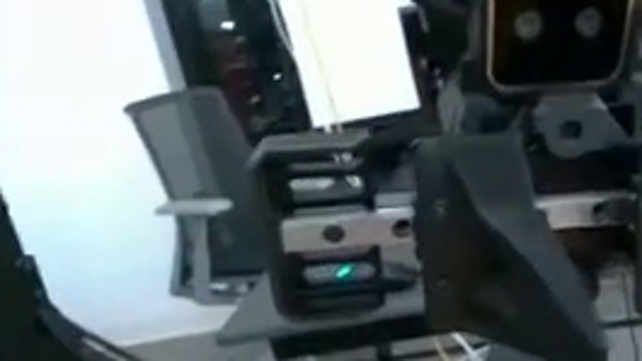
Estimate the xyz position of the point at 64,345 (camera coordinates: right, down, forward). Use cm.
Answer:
(-17.6, 11.8, 59.7)

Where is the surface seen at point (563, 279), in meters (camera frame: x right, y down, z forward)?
(0.057, 0.023, 0.179)

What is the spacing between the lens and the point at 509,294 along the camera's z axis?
0.196 m

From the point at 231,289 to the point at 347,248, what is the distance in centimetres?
258.5

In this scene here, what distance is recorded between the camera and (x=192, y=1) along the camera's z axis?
3682 mm

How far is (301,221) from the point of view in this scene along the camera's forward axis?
235 mm

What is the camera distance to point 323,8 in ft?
10.200

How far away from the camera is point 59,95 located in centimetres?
324.8

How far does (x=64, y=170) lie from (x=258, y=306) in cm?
228.3

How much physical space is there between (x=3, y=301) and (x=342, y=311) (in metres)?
0.417

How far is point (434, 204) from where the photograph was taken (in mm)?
217

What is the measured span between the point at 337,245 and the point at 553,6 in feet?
0.318

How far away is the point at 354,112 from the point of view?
10.362 ft

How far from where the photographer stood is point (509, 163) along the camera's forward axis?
211mm

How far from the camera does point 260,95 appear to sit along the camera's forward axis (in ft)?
11.922

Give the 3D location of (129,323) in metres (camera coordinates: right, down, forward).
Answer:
(-0.747, 0.587, 3.367)
